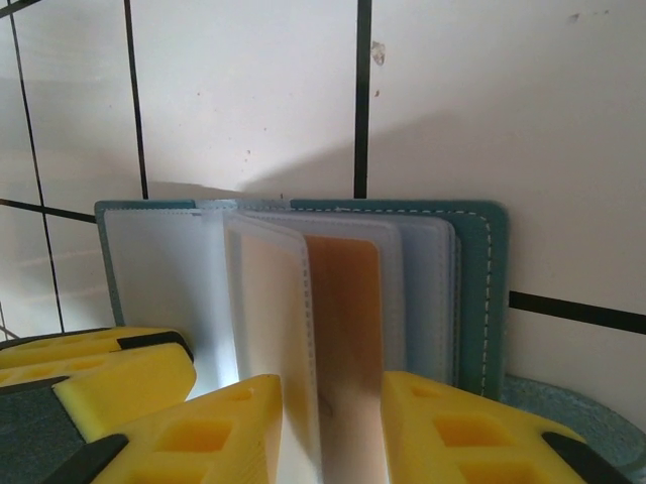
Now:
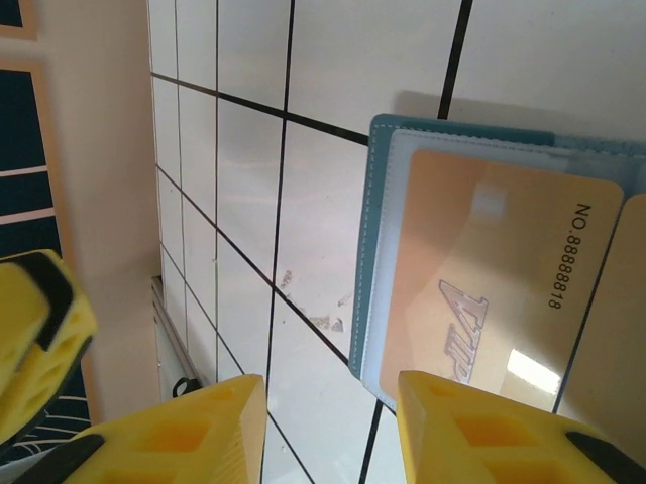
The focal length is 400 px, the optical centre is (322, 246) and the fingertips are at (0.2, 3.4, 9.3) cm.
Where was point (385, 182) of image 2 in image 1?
[109, 249]
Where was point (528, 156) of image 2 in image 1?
[181, 217]
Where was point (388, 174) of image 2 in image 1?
[109, 244]
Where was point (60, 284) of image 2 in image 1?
out of view
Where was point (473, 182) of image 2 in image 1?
[156, 239]
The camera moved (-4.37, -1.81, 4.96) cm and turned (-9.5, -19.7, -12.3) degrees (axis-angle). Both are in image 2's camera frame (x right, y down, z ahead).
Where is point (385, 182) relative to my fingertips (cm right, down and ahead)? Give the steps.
Match in image 1: (109, 249)
Lens distortion: small
Without the rotation = (109, 249) rotated by (9.5, 19.7, 12.3) degrees = (271, 158)
Parallax in x = 271 − 385 = -114 px
Pixels from centre = 271 − 322 = -51 px
Depth = (focal length × move right − pixels from centre × move ahead) / parallax = (400 × (-4.37) − (-51) × 4.96) / (-114) = (-1748 − (-252.96)) / (-114) = -1495.04 / (-114) = 13.1 cm
Right of the camera = (x − centre x) × depth / focal length = (385 − 322) × 13.1 / 400 = 2.1 cm
Down from the camera = (y − centre y) × depth / focal length = (182 − 246) × 13.1 / 400 = -2.1 cm
From the fingertips = (right, down, depth) − fingertips = (2.1, -2.1, 13.1) − (0.2, 3.4, 9.3) = (1.9, -5.5, 3.8) cm
If I closed now, would that point be between the fingertips? no
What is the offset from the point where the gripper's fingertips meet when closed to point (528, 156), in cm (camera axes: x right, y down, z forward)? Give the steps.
Match in image 1: (181, 217)
Lens distortion: small
Without the rotation = (181, 217) rotated by (9.5, 19.7, 12.3) degrees = (337, 138)
Parallax in x = 337 − 528 = -191 px
Pixels from centre = 337 − 322 = 15 px
Depth = (focal length × move right − pixels from centre × move ahead) / parallax = (400 × (-4.37) − 15 × 4.96) / (-191) = (-1748 − 74.4) / (-191) = -1822.4 / (-191) = 9.5 cm
Right of the camera = (x − centre x) × depth / focal length = (528 − 322) × 9.5 / 400 = 4.9 cm
Down from the camera = (y − centre y) × depth / focal length = (156 − 246) × 9.5 / 400 = -2.1 cm
From the fingertips = (right, down, depth) − fingertips = (4.9, -2.1, 9.5) − (0.2, 3.4, 9.3) = (4.7, -5.5, 0.2) cm
If I closed now, would that point be between the fingertips? no
